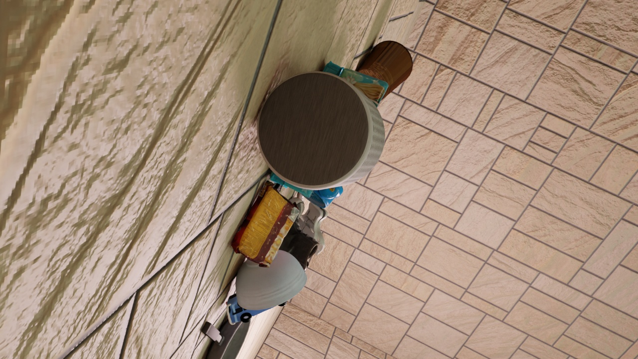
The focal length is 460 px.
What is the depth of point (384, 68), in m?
1.20
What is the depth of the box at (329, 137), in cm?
77.6
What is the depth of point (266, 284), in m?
0.89
